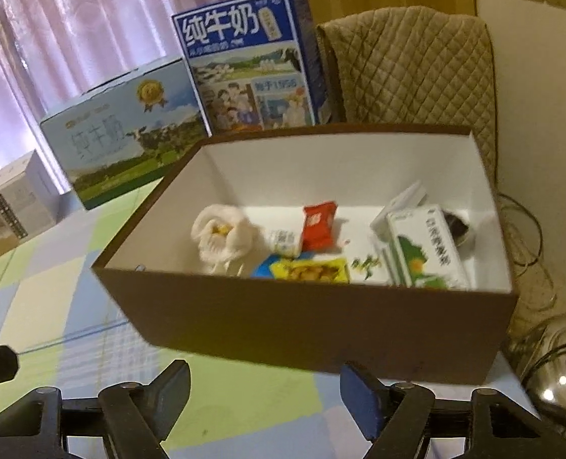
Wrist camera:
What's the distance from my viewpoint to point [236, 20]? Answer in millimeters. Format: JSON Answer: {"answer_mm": 565}
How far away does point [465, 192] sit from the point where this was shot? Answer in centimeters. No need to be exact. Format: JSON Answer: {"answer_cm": 42}
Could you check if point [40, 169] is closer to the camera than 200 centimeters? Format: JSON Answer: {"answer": true}
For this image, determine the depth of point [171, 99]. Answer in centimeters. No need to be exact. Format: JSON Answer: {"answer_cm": 61}
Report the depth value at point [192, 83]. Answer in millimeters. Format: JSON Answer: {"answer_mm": 615}
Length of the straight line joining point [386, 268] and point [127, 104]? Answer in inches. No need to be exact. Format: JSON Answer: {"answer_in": 20}
